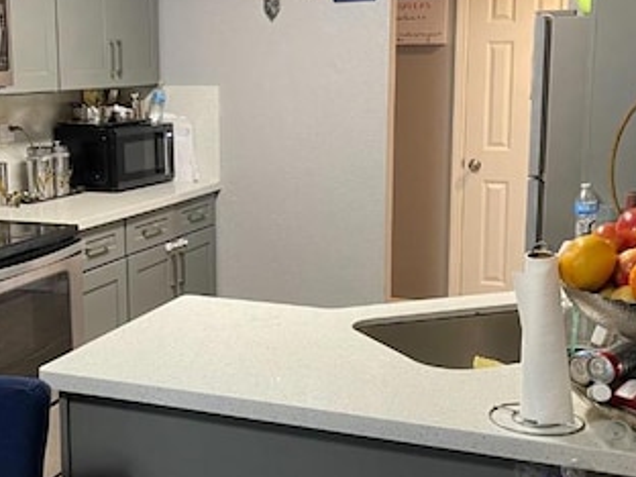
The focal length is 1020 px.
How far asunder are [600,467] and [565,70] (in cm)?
198

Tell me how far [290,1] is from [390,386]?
3.21m

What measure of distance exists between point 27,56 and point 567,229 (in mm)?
2102

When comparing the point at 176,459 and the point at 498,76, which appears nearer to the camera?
the point at 176,459

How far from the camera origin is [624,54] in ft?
9.96

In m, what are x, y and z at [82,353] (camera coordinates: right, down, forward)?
(-0.44, 0.22, 1.89)

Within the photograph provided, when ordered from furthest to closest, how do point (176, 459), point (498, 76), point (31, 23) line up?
point (498, 76)
point (31, 23)
point (176, 459)

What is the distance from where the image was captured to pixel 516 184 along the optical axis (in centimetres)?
573

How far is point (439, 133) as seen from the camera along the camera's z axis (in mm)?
5801

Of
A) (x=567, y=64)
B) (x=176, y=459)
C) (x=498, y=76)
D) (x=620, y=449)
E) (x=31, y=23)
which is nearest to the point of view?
(x=620, y=449)

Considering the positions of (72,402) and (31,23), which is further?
(31,23)

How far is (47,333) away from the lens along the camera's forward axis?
3.49m

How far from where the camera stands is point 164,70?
195 inches

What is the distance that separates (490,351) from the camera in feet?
7.95

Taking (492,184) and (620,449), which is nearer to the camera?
(620,449)

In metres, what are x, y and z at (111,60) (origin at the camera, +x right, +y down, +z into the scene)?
(-0.92, -0.79, 4.47)

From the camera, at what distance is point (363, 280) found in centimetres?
478

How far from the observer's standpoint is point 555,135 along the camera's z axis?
3319mm

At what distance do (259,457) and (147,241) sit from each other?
2.66 meters

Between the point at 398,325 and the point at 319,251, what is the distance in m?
2.57

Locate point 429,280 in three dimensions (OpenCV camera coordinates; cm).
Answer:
(64, 24, 603)

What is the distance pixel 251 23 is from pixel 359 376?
321 cm

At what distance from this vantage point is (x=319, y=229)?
15.8ft
